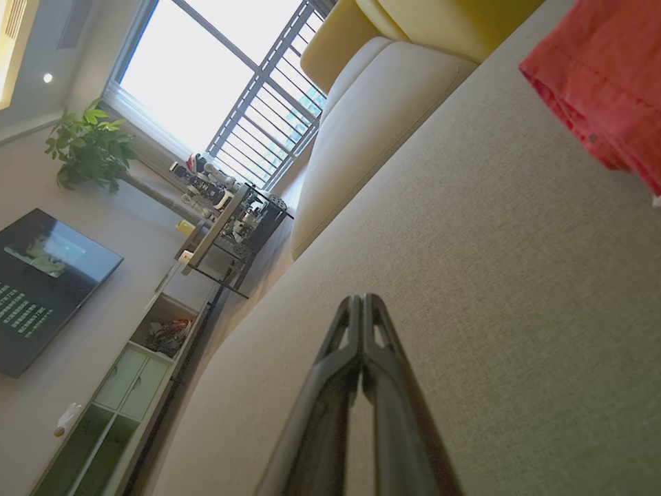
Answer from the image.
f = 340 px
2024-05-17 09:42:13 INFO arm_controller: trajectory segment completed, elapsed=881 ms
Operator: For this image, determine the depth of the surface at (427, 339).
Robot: 212 millimetres
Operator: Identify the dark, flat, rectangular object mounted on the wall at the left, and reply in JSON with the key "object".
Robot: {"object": "television"}
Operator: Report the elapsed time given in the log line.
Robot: 881 ms
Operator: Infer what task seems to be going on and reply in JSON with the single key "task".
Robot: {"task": "handling a piece of red cloth on a sofa"}
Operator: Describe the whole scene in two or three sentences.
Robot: The tilted view shows a living room seen from just above a light-colored fabric sofa, with gripper fingers at the bottom and a red cloth at the upper right. A wall-mounted screen, a cabinet, a leafy green plant and a cluttered stand are on the left. A bright window with railings outside is at the top.
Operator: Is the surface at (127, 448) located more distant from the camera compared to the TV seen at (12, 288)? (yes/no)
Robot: no
